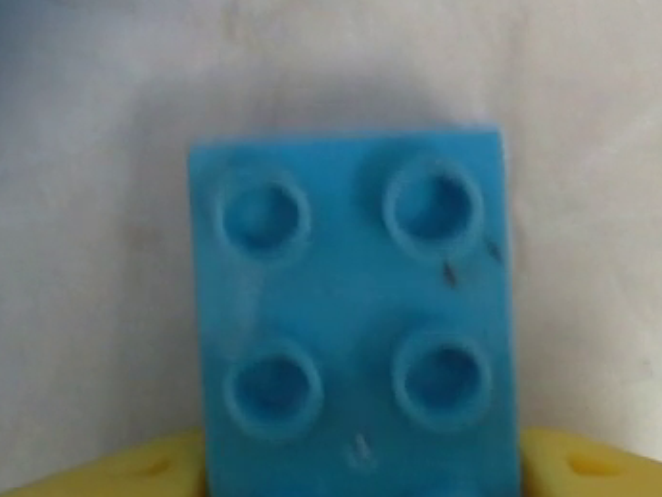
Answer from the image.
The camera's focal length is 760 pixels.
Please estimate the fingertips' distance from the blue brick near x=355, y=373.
2.6 cm
